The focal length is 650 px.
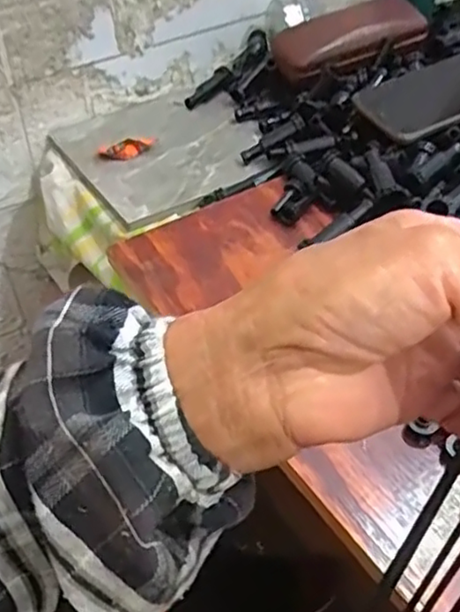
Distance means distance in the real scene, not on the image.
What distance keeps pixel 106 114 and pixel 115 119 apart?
15mm

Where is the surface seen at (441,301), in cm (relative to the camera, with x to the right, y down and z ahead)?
(6.0, -0.1, 18.6)

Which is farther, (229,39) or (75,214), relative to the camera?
(229,39)

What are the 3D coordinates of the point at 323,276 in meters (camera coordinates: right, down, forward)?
(0.027, -0.009, 0.190)

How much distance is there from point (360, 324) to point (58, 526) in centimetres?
11.4

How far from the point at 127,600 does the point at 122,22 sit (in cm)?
63.1

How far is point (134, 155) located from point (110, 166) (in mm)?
29

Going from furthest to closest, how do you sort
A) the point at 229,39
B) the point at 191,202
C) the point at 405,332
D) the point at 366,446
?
the point at 229,39, the point at 191,202, the point at 366,446, the point at 405,332

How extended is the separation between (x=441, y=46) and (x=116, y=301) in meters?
0.59

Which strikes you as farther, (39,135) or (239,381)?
(39,135)

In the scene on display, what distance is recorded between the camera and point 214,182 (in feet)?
2.10

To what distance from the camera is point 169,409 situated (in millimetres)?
207

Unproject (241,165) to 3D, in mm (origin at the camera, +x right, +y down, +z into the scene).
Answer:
(11, -138, 654)

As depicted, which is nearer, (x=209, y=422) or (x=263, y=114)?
(x=209, y=422)

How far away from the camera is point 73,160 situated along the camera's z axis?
2.246 feet

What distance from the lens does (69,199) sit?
0.66m

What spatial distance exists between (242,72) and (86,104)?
17.9 centimetres

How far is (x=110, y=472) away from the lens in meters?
0.20

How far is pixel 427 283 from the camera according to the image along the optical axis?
18.4 cm

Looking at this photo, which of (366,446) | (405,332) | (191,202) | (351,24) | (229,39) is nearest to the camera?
(405,332)

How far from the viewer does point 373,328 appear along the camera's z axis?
0.19 metres

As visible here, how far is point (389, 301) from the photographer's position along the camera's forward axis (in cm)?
18.5

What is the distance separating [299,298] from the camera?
192mm
